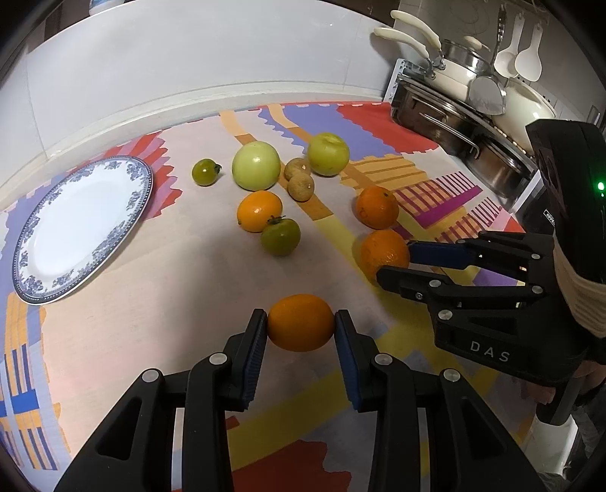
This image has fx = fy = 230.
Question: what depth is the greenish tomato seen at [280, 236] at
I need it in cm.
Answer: 16.7 cm

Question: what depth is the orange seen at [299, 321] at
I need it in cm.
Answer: 10.8 cm

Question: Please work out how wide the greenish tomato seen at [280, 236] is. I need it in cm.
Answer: 2.7 cm

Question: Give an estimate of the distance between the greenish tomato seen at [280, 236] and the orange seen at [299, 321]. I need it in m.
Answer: 0.076 m

